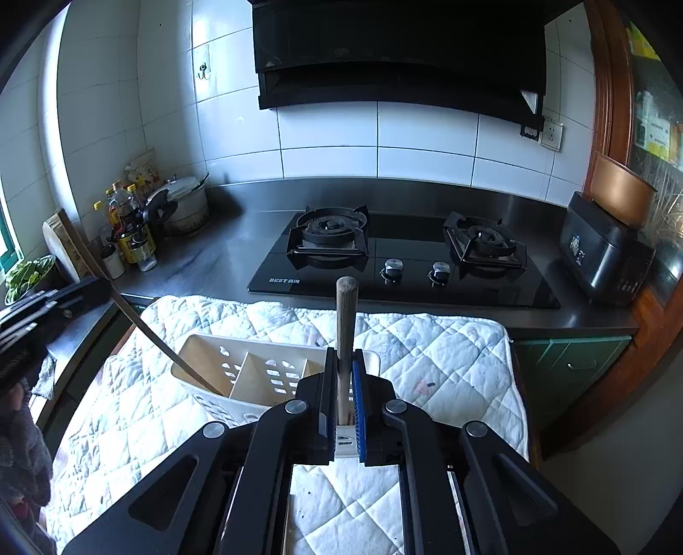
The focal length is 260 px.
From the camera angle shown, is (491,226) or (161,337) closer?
(161,337)

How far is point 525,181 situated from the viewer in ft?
2.324

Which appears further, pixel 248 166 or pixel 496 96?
pixel 248 166

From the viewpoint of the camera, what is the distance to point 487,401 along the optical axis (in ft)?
1.013

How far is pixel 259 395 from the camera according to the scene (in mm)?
267

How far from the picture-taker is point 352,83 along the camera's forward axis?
22.88 inches

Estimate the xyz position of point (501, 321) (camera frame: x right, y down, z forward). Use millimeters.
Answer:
(327, 63, 461)

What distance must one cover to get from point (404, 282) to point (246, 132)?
74.5cm

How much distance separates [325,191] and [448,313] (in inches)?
23.37

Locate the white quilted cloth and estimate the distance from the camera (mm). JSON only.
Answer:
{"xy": [448, 354], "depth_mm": 379}

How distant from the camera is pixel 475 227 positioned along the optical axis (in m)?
0.670

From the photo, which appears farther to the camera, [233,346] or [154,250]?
[154,250]

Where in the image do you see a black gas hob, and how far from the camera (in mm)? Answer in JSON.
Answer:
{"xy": [406, 252], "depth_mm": 663}

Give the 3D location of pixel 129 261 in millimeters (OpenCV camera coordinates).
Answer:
(-708, -98, 668)

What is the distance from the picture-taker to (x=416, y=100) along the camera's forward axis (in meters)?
0.582

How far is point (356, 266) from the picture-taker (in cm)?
61.7

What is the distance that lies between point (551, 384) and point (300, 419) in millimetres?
815

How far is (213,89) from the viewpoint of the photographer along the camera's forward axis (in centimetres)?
65.3

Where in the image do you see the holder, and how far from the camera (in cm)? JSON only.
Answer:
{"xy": [252, 376], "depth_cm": 25.6}

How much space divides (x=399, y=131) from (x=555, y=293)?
2.162ft

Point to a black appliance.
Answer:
(606, 252)
